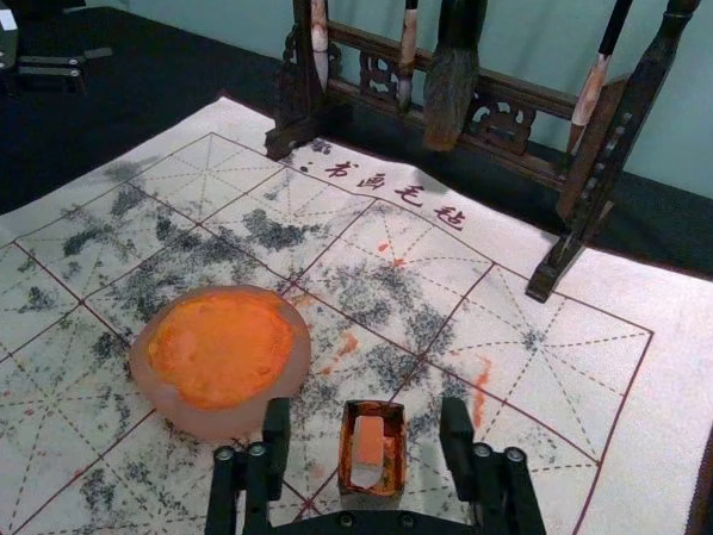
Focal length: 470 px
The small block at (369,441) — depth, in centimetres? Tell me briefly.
Depth: 20.5 cm.
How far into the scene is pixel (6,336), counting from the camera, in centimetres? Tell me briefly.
Depth: 28.8 cm.
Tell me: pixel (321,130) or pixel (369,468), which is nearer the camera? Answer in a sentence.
That would be pixel (369,468).
